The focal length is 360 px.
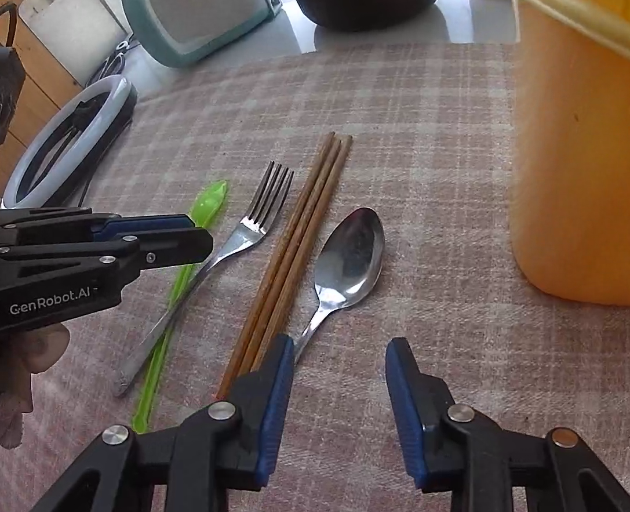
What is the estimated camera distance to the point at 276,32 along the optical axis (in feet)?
1.125

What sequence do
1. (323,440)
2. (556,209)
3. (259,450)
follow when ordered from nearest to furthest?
(259,450)
(556,209)
(323,440)

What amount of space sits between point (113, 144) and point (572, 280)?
41.9cm

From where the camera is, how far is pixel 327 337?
0.554ft

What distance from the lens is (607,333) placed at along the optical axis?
121 millimetres

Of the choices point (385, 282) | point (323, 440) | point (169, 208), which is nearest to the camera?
point (323, 440)

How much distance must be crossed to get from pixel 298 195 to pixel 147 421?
16.4cm

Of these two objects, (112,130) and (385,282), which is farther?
(112,130)

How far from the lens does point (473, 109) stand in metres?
0.203

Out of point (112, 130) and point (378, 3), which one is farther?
point (112, 130)

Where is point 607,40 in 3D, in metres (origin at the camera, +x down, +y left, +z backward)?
(-0.035, -0.047, -0.035)

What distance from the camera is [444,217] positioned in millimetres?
176

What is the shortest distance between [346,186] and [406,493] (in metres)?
0.165

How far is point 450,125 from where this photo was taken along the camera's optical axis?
203 millimetres

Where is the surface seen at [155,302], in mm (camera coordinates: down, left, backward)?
(30, 104, -214)

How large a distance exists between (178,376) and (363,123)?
19.7 centimetres

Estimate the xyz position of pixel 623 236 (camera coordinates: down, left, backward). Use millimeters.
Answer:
(-6, -92, -77)

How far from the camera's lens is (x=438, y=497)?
0.118m

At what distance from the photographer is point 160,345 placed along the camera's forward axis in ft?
0.648

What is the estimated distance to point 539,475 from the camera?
5.9cm

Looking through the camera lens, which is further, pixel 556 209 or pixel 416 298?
pixel 416 298

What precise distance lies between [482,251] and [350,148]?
0.106 m

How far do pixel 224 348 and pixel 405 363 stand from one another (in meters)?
0.113
